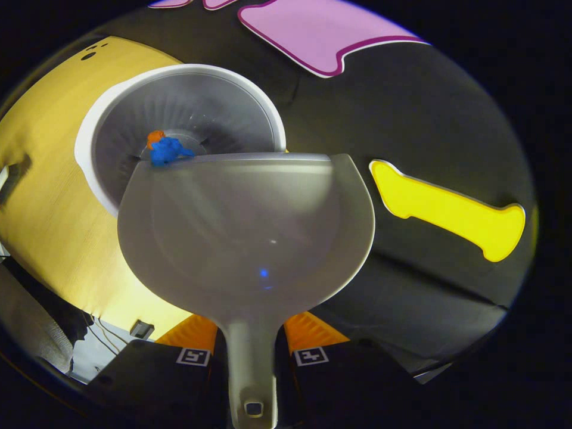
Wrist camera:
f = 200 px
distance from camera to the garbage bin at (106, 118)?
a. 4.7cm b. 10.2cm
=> b
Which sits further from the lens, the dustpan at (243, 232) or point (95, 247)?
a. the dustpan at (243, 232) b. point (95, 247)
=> b
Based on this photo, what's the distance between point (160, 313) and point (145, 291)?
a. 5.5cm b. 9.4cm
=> b
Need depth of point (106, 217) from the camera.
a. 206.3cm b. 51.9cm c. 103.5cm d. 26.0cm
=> d
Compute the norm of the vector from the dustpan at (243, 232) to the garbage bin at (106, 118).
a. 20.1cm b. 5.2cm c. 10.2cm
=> a
